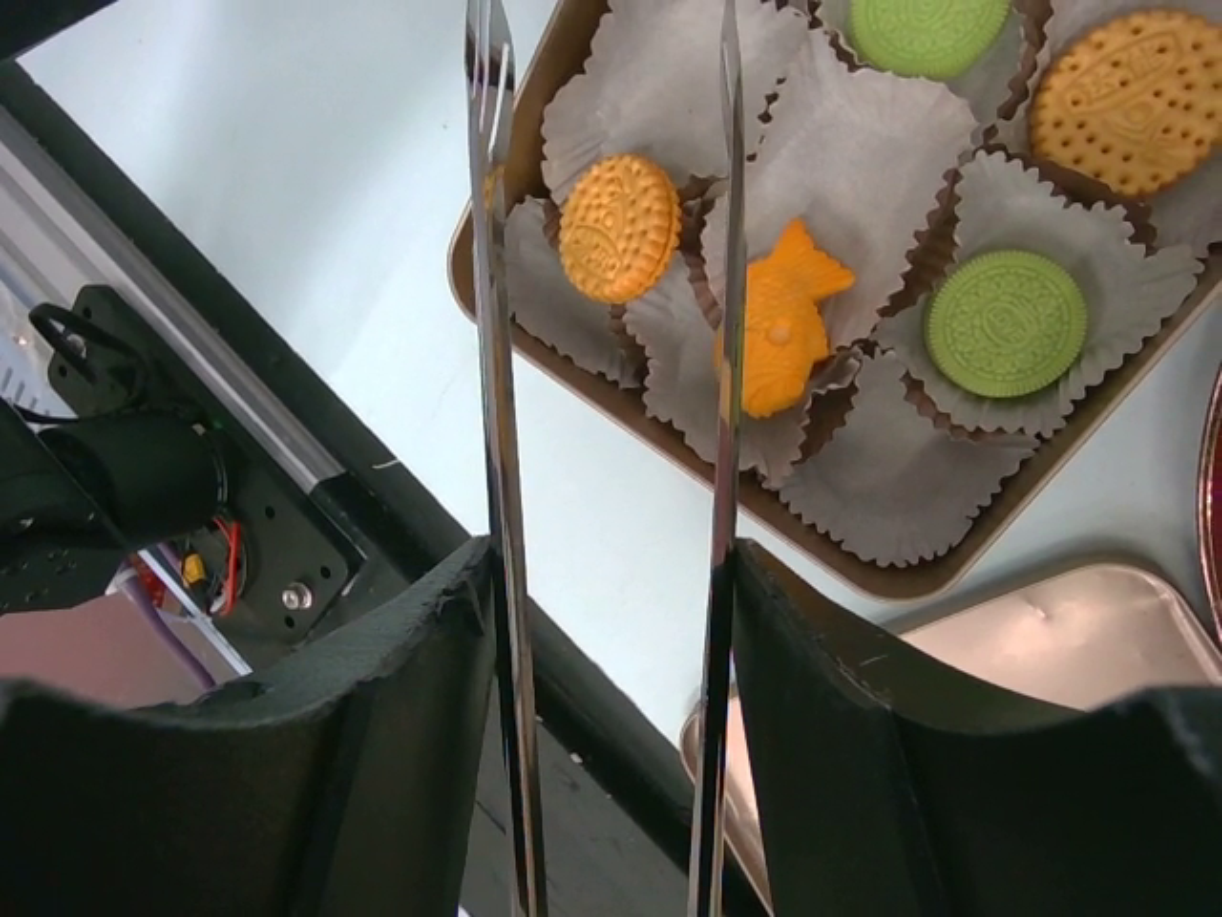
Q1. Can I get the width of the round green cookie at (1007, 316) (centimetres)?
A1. 4.4 centimeters

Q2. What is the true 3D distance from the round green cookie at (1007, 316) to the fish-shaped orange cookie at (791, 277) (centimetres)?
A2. 6.5 centimeters

